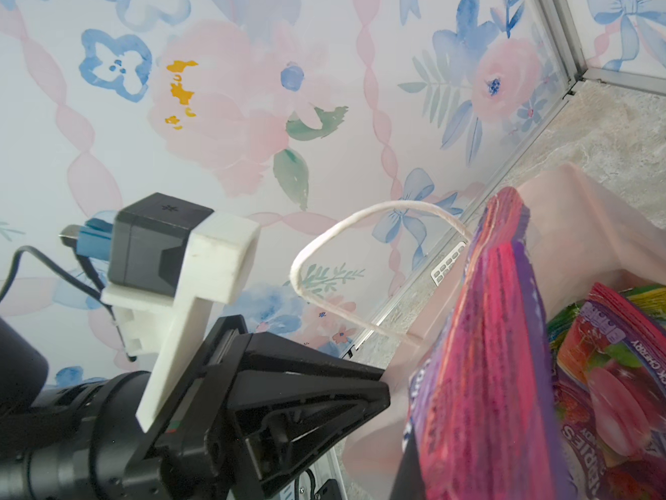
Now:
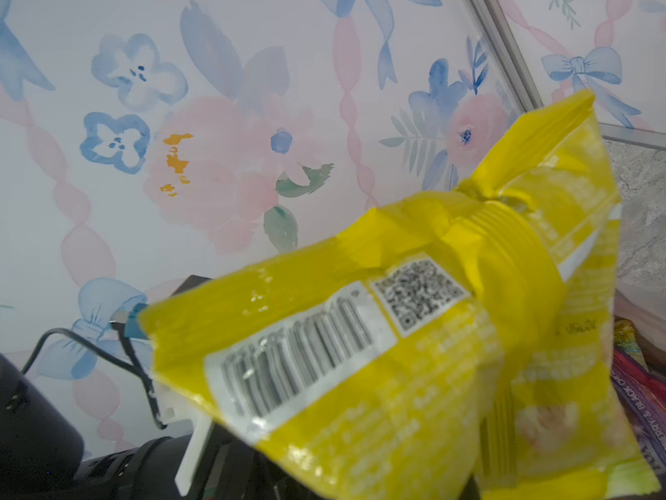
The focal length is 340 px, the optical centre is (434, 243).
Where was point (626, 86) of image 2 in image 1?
out of view
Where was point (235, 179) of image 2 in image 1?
[243, 116]
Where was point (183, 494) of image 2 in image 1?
[145, 430]
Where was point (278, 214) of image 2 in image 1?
[289, 158]
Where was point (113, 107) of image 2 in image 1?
[112, 24]
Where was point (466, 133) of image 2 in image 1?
[494, 83]
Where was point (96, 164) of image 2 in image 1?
[97, 88]
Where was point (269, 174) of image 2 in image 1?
[279, 113]
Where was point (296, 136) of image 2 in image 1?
[308, 73]
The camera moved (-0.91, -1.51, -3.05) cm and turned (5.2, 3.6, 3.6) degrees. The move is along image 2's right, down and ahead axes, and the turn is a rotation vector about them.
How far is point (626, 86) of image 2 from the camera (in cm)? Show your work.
Match in image 1: out of view, so can't triangulate
Depth ≈ 50.1 cm
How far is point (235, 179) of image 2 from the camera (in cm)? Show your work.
Match in image 1: (243, 116)
Lens distortion: small, but non-square pixels can throw off triangulation
Depth ≈ 45.1 cm
